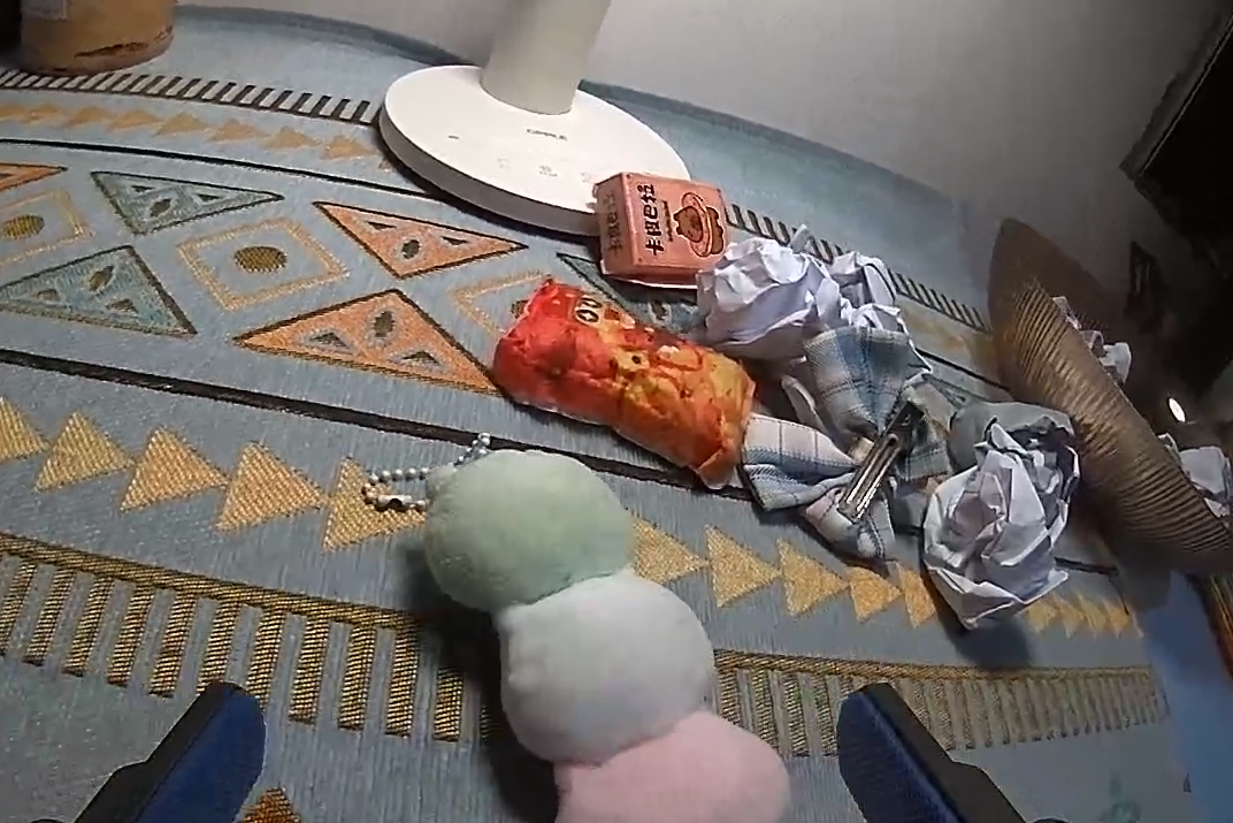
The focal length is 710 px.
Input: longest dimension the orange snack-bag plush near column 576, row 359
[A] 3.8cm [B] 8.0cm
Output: B
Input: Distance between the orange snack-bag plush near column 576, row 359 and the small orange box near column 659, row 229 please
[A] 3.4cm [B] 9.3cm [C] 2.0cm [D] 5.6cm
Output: B
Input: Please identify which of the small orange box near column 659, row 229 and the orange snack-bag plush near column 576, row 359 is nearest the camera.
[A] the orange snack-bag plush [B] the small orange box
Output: A
